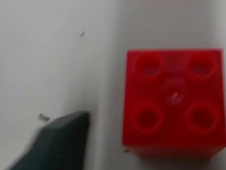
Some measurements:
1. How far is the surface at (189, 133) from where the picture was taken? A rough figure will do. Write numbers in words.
Seven centimetres
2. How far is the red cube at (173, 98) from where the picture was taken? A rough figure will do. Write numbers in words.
Eight centimetres
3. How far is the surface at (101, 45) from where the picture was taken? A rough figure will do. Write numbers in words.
Twelve centimetres
